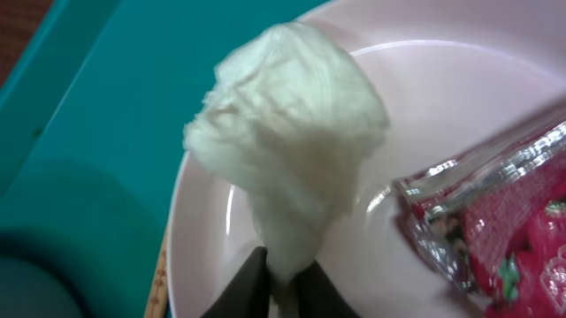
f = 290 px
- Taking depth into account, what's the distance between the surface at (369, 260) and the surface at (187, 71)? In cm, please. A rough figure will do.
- 11 cm
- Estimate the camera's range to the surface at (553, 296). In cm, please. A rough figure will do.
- 8 cm
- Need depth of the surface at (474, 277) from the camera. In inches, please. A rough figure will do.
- 3 in
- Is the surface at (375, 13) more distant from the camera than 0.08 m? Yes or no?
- yes
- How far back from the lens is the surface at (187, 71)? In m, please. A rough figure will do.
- 0.13 m
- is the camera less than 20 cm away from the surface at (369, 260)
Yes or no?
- yes
